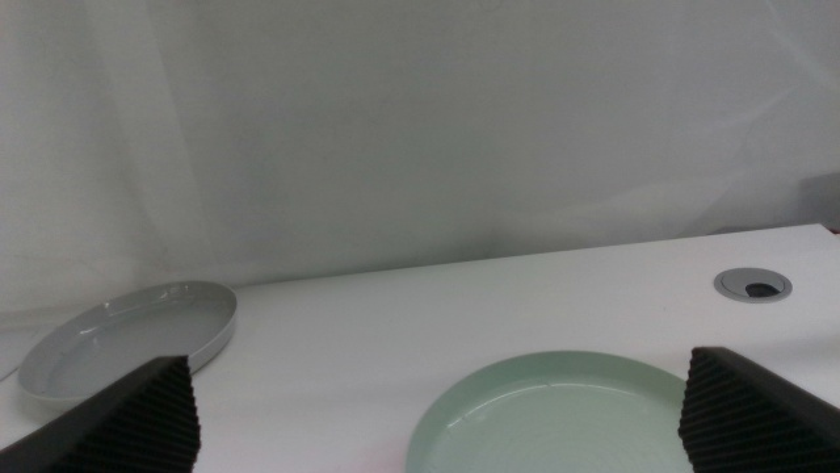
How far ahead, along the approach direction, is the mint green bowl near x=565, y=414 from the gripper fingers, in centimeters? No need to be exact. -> Something like 22 centimeters.
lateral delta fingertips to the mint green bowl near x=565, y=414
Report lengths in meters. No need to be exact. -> From here, 0.09 meters to the right.
